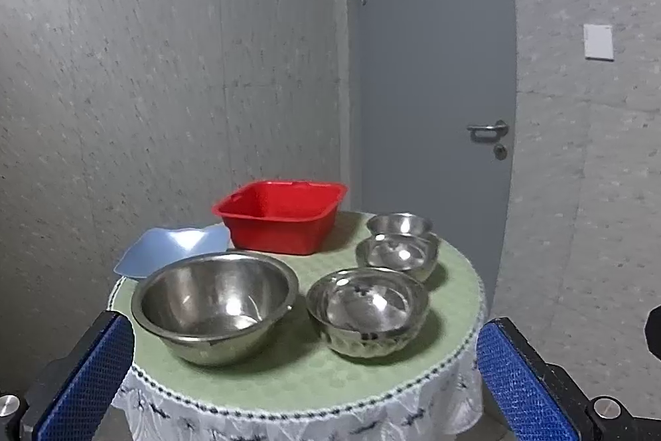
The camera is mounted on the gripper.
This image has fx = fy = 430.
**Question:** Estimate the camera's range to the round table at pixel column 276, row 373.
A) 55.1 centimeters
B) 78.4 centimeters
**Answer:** A

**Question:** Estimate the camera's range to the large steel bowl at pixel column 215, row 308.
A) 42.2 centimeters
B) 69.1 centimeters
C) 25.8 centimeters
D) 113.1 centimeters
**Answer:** B

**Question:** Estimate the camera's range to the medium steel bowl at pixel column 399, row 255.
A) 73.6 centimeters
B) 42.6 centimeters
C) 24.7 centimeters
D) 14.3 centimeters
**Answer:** A

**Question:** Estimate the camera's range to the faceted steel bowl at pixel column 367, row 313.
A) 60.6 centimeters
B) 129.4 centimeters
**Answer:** A

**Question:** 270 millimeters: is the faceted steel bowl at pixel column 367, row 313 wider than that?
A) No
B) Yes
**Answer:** A

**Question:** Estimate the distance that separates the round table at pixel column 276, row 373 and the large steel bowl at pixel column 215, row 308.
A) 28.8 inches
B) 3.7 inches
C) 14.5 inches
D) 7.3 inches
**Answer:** D

